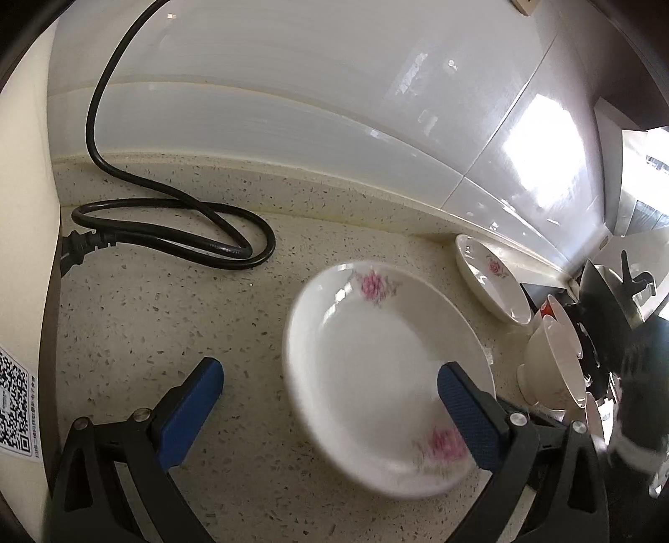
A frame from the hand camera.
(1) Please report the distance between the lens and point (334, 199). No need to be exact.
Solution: 22 cm
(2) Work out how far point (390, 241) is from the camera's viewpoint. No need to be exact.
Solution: 25 cm
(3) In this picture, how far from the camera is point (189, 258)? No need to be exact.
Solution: 13 cm
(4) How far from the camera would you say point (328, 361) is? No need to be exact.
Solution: 13 cm
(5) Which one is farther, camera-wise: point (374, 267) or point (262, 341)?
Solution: point (374, 267)
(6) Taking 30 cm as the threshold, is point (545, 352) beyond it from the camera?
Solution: no
